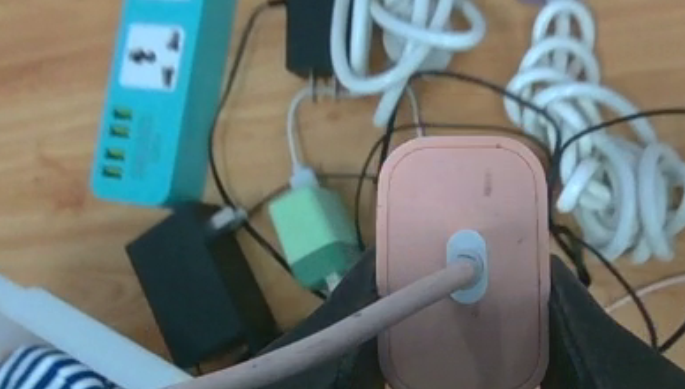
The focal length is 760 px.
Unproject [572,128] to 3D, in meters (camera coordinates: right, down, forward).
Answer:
(0.102, -0.029, 0.325)

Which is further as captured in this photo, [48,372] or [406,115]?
[406,115]

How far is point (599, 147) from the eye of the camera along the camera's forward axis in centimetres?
32.5

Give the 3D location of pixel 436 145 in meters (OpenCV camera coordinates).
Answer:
(0.015, -0.008, 0.120)

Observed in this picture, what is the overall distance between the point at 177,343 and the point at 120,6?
205mm

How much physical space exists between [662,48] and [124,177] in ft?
0.926

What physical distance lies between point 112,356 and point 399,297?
9.70 inches

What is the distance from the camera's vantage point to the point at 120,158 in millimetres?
423

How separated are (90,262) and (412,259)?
0.374 metres

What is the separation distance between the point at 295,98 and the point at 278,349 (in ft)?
1.078

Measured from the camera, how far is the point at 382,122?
1.203ft

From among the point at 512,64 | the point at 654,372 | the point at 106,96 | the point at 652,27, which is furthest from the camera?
the point at 106,96

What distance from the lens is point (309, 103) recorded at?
41.8cm

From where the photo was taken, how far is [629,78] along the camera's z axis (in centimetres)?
35.5

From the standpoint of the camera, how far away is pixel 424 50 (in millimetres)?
337

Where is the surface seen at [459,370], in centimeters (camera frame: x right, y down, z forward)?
(1.8, 2.7, 11.8)

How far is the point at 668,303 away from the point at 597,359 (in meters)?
0.284

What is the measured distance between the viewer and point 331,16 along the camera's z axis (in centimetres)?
38.9

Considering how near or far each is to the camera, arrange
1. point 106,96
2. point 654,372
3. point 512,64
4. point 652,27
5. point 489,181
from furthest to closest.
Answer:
point 106,96 → point 512,64 → point 652,27 → point 489,181 → point 654,372

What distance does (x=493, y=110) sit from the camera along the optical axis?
1.246 feet

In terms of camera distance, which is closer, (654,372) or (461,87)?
(654,372)

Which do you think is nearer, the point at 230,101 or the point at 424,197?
the point at 424,197

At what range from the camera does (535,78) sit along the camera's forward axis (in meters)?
0.334
